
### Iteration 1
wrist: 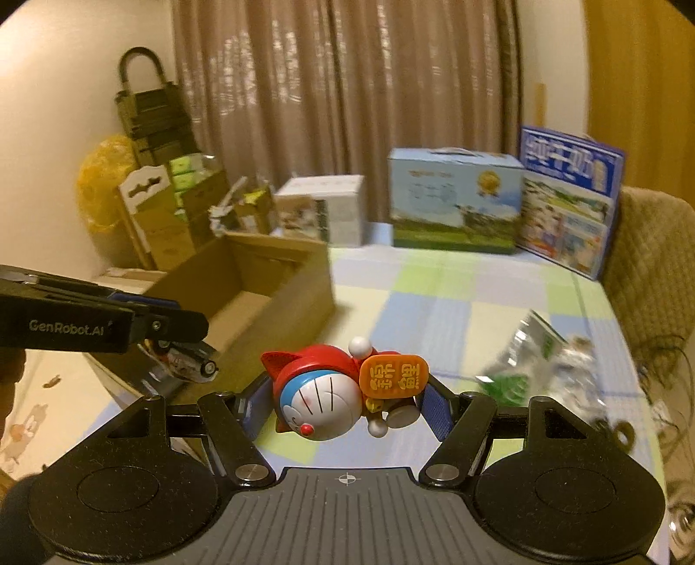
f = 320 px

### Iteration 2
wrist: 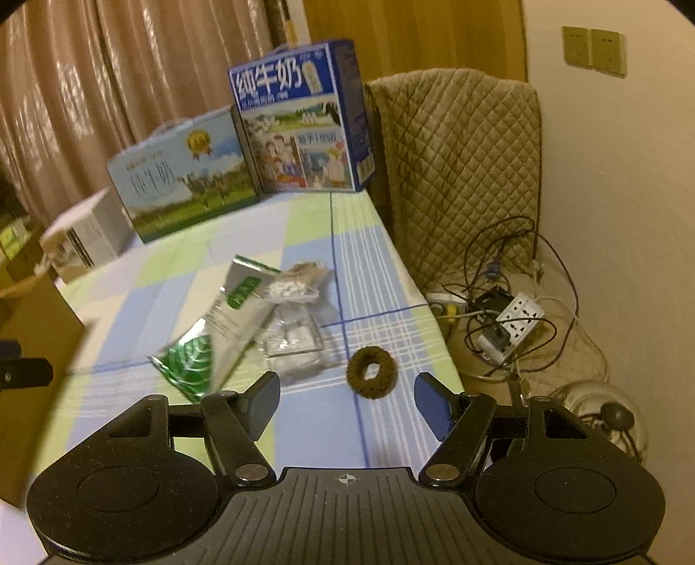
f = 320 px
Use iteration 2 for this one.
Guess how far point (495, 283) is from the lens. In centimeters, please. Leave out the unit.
78.6
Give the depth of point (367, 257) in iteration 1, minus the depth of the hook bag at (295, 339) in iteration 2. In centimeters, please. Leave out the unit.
38.9

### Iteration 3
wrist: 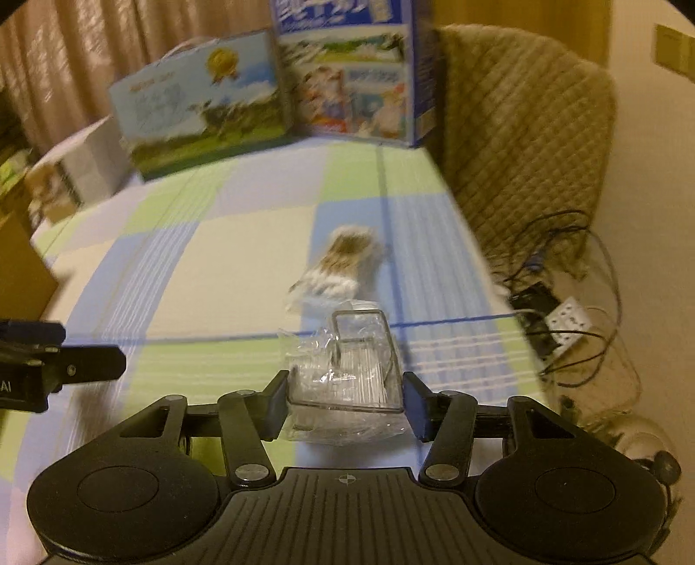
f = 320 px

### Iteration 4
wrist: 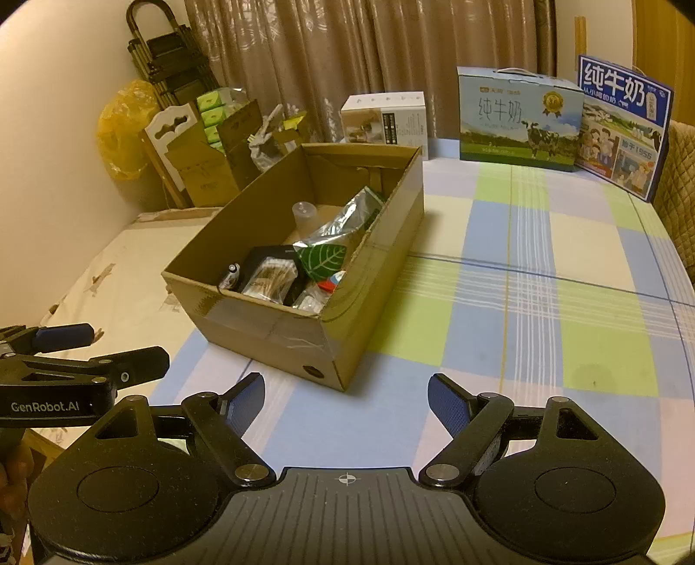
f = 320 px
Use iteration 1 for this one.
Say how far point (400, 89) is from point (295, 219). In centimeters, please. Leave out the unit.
106.7
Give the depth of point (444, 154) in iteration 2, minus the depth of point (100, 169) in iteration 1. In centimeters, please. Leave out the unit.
-48.4
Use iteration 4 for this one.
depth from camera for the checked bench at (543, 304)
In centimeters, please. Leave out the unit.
36.9
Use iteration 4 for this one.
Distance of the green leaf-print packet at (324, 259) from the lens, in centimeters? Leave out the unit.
43.3
